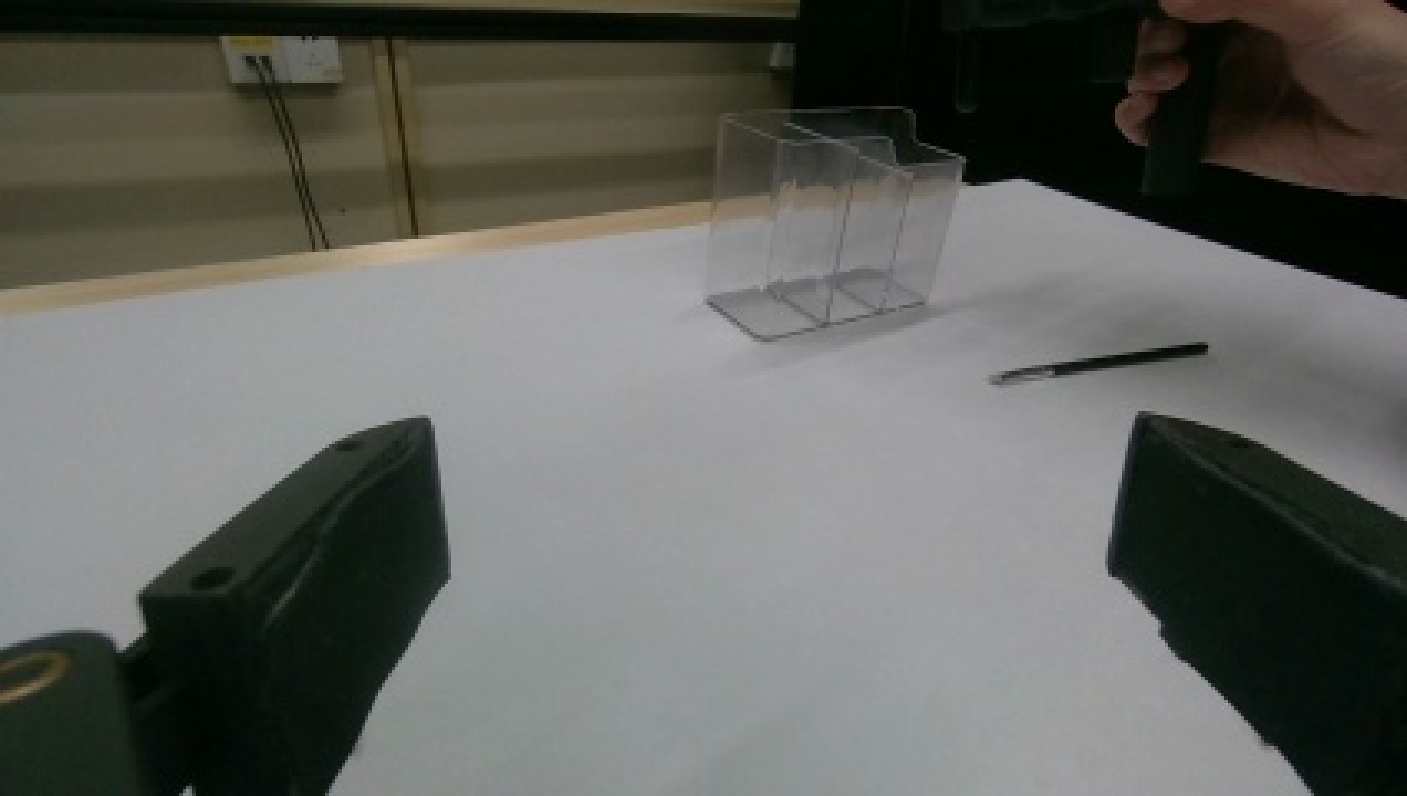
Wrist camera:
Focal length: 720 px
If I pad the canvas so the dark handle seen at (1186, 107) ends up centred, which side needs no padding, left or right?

left

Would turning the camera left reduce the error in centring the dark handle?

no

